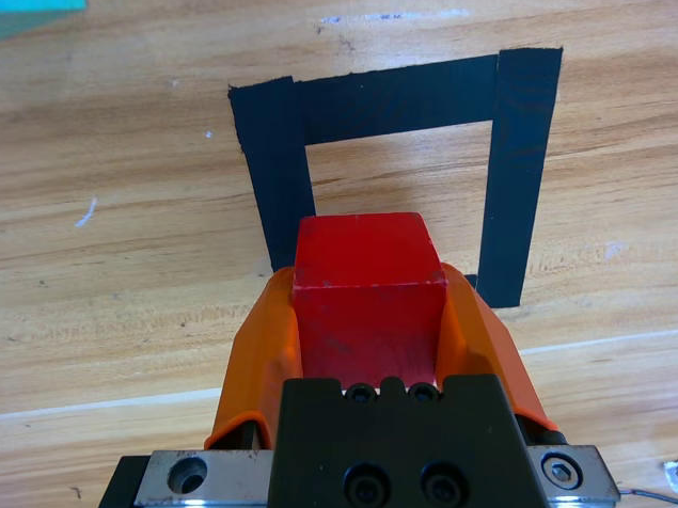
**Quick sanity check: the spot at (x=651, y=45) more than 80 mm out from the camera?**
yes

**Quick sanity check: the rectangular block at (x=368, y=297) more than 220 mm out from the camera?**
no

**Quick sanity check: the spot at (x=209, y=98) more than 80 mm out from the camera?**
yes

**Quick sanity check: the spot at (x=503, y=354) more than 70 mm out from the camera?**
yes

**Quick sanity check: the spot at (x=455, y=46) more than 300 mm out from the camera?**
no

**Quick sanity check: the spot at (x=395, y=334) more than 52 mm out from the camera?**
yes

